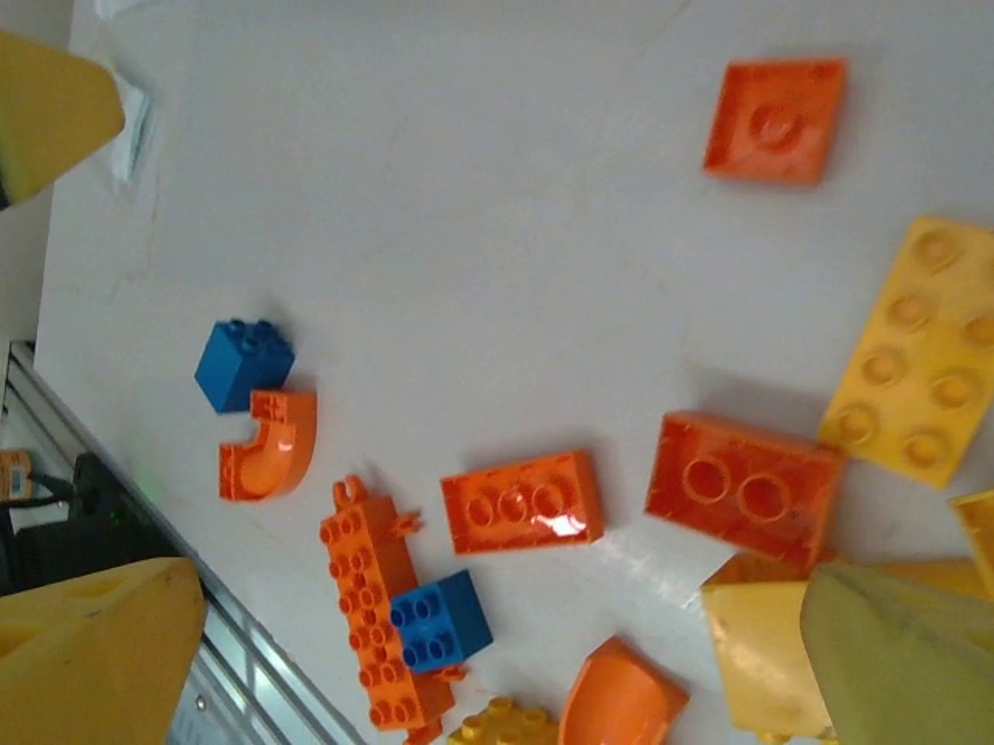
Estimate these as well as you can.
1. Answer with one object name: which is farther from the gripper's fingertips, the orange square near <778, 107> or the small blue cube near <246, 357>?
small blue cube
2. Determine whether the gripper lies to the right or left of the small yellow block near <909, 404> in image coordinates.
left
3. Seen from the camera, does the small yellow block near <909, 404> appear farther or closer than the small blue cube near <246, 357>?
closer
